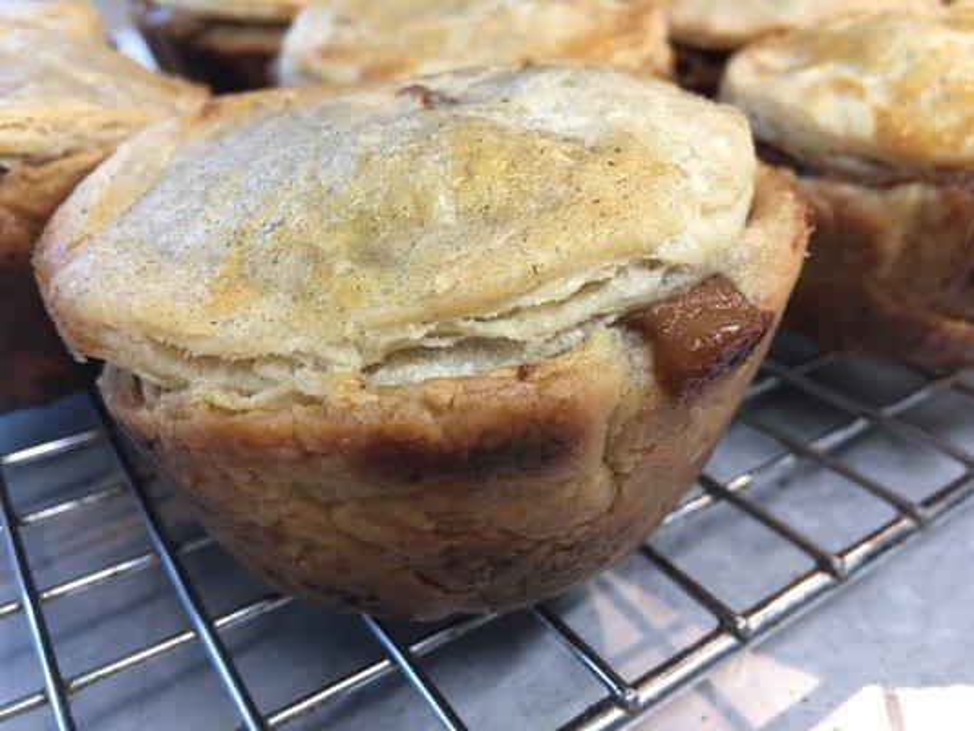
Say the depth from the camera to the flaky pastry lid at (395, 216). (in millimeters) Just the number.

180

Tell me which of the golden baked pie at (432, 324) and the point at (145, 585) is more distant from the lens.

point at (145, 585)

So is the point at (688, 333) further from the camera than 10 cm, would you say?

Yes

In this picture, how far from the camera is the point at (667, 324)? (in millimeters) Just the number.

177

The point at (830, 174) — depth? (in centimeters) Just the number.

23.5

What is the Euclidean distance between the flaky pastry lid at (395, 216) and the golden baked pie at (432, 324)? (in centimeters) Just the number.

1.6

